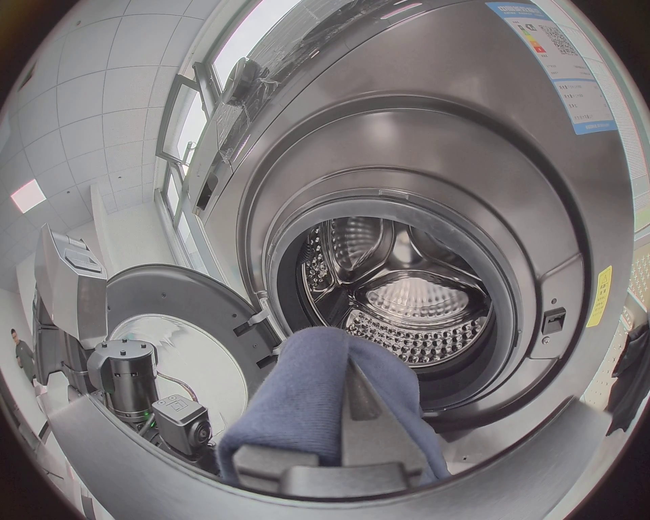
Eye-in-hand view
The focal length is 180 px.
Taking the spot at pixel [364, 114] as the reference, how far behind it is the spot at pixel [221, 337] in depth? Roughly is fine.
Roughly 157 millimetres.
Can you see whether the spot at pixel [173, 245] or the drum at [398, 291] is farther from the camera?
The spot at pixel [173, 245].
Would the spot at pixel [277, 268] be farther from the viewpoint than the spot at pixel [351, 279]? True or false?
False.
